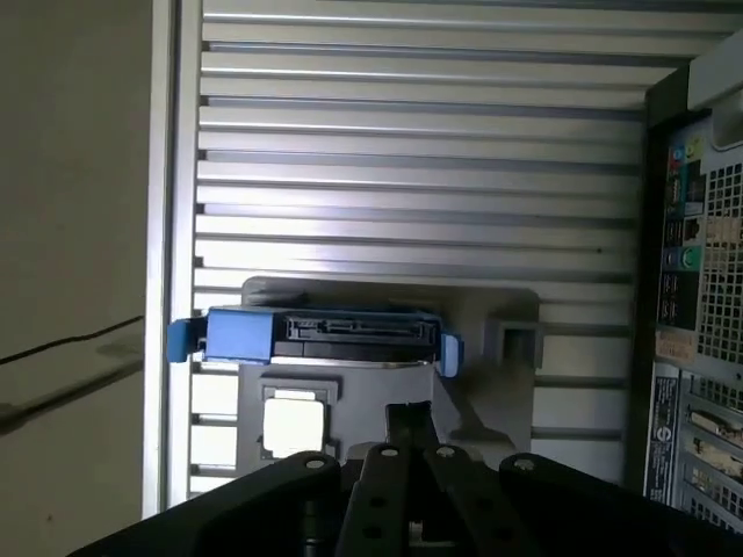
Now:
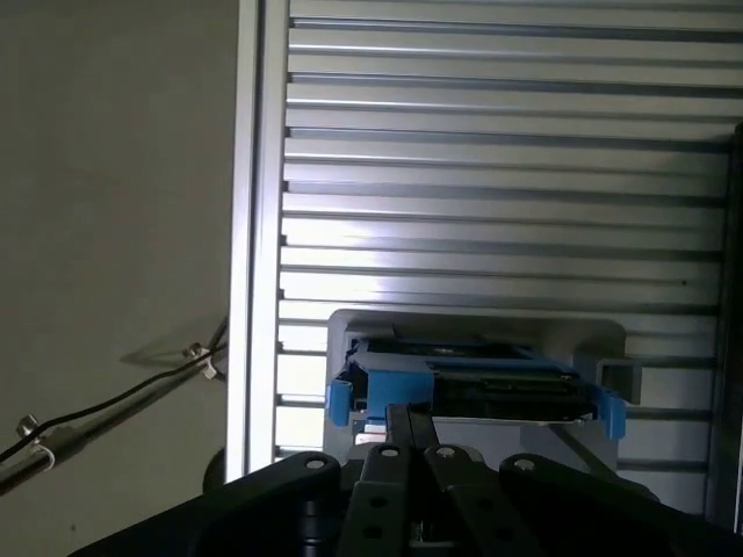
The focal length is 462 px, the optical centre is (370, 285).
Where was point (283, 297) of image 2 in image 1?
[199, 265]
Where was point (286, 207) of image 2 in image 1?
[201, 175]
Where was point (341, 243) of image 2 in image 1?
[257, 210]
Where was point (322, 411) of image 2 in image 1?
[236, 378]
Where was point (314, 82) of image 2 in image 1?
[229, 52]
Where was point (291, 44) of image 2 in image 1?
[206, 13]
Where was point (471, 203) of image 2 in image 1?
[387, 171]
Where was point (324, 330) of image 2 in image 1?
[238, 297]
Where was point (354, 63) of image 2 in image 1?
[270, 31]
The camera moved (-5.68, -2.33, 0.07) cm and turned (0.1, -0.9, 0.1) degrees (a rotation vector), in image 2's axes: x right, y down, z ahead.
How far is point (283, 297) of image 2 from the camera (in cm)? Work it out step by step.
Match in image 1: (199, 265)
Lens distortion: small
Without the rotation = (199, 265) rotated by (-0.1, 0.9, -0.1) degrees = (207, 266)
Parallax in x = 207 - 283 = -76 px
Pixels from centre = 207 - 370 = -163 px
Depth = (focal length * move right - pixels from centre * move ahead) / parallax = (462 * (-5.68) - (-163) * 0.07) / (-76) = (-2624.16 - (-11.41)) / (-76) = -2612.75 / (-76) = 34.4 cm
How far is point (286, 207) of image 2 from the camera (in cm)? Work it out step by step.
Match in image 1: (201, 175)
Lens distortion: small
Without the rotation = (201, 175) rotated by (-0.1, 0.9, -0.1) degrees = (209, 177)
Parallax in x = 209 - 286 = -77 px
Pixels from centre = 209 - 370 = -161 px
Depth = (focal length * move right - pixels from centre * move ahead) / parallax = (462 * (-5.68) - (-161) * 0.07) / (-77) = (-2624.16 - (-11.27)) / (-77) = -2612.89 / (-77) = 33.9 cm
